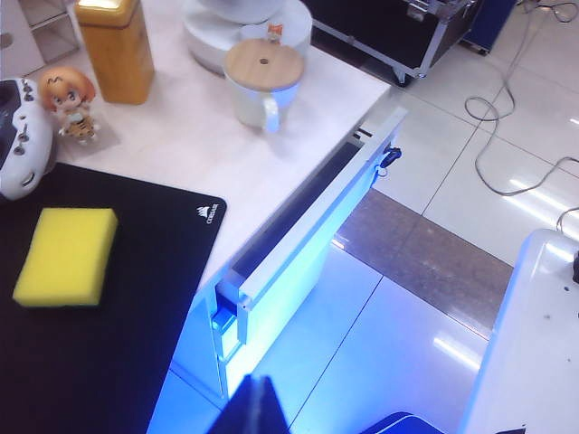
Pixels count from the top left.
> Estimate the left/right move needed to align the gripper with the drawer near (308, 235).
0.020m right
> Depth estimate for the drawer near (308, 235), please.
0.510m
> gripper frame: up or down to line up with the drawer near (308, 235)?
down
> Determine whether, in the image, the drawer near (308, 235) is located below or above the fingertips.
above
